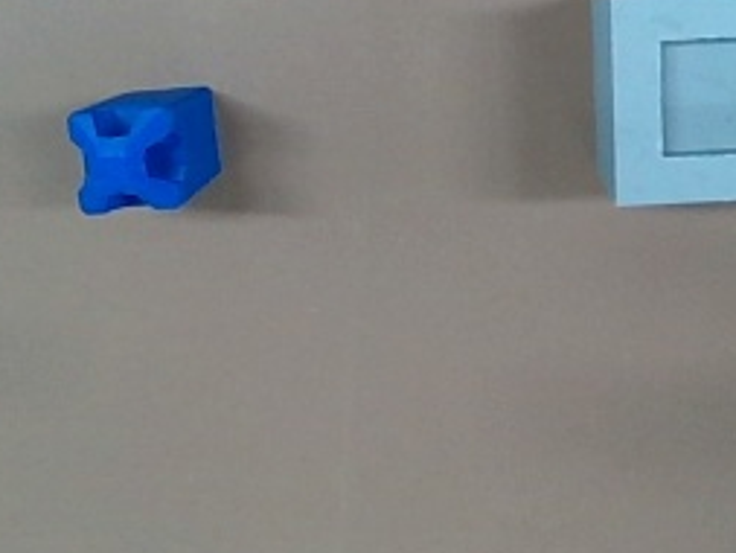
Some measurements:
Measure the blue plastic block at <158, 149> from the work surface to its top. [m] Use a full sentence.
The blue plastic block at <158, 149> stands 0.090 m high.
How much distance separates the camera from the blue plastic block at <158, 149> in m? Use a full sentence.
Measured from the camera, the blue plastic block at <158, 149> is 0.491 m away.
